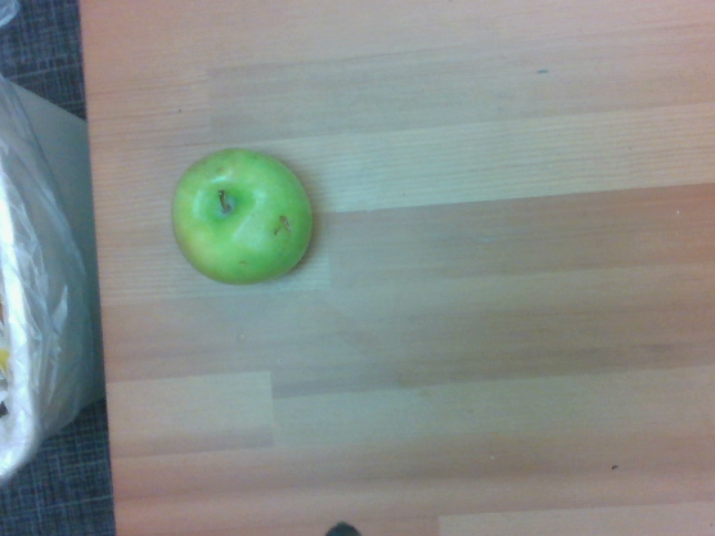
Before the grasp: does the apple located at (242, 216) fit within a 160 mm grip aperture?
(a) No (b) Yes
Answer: (b) Yes
